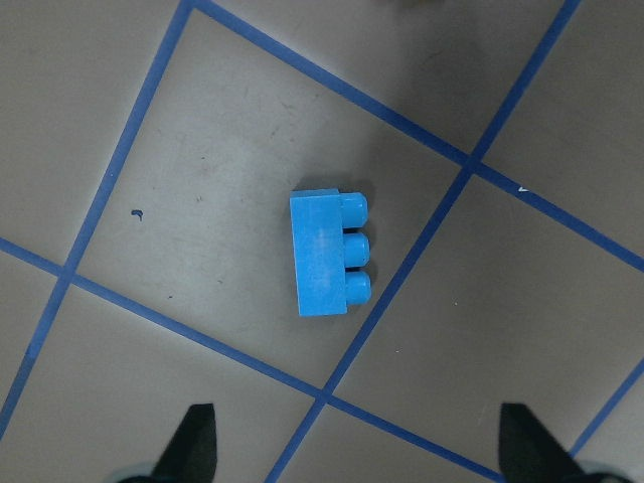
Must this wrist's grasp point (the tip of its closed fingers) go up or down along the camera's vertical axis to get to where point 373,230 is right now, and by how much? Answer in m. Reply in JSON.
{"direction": "up", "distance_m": 0.066}

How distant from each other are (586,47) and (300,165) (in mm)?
227

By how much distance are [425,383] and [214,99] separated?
11.65 inches

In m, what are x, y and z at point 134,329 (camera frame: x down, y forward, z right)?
(0.075, 0.390, -0.161)

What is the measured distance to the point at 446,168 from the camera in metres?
0.361

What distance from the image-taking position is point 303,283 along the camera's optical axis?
35.0cm

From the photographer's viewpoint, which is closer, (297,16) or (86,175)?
(297,16)

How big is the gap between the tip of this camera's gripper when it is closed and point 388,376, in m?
0.262

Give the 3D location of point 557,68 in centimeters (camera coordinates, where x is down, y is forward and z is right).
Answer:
(-12.7, 34.3, 17.1)

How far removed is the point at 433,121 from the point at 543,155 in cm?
9.2

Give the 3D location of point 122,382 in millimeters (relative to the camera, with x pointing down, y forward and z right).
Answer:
(124, 404, -177)

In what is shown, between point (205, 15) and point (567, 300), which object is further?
point (567, 300)

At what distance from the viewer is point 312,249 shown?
34.3 centimetres

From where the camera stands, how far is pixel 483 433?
430 millimetres

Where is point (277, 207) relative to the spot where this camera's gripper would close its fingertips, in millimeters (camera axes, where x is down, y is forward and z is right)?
(-84, 205, -50)

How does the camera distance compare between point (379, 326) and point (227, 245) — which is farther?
point (379, 326)

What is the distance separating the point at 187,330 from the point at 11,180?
177 mm

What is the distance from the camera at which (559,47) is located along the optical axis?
33.9 centimetres

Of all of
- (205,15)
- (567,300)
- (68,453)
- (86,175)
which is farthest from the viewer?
(68,453)

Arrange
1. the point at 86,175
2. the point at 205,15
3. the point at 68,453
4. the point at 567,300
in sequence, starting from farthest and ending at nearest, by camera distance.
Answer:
1. the point at 68,453
2. the point at 567,300
3. the point at 86,175
4. the point at 205,15

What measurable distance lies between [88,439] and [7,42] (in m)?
0.332

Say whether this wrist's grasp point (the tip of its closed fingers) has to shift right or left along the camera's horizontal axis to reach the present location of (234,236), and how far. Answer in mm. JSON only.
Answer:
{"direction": "left", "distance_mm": 85}

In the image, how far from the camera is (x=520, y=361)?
0.411 metres

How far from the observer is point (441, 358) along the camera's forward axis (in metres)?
0.408

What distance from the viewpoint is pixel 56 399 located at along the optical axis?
0.406 m

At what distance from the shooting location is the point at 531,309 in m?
0.397

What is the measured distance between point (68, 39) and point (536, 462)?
1.221 ft
